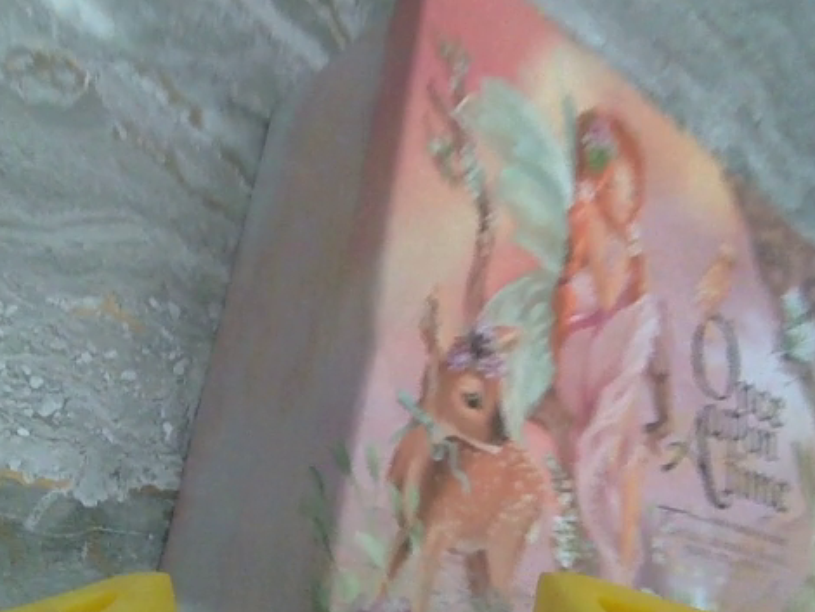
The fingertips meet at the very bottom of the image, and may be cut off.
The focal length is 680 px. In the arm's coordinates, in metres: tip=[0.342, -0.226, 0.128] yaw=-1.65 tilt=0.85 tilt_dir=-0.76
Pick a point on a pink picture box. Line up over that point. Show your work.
Pink picture box: pixel (528, 344)
Where the gripper would land: (111, 546)
Offset right in the image ≈ 0.069 m
Offset up in the image ≈ 0.049 m
Image right, in the arm's axes = (cos(yaw), sin(yaw)) = (cos(-1.65), sin(-1.65)) = (-0.079, -0.997)
Image up, in the arm's axes = (-sin(yaw), cos(yaw)) = (0.997, -0.079)
Move = offset right * image right + offset up * image up = 0.069 * (-0.079, -0.997) + 0.049 * (0.997, -0.079) = (0.043, -0.073) m
Goal = tip + move = (0.342, -0.226) + (0.043, -0.073) = (0.385, -0.299) m
Distance to move = sqrt(0.043^2 + (-0.073)^2) = 0.085 m
Lined up before moving (within 0.02 m)? 0.085 >= 0.02, so no
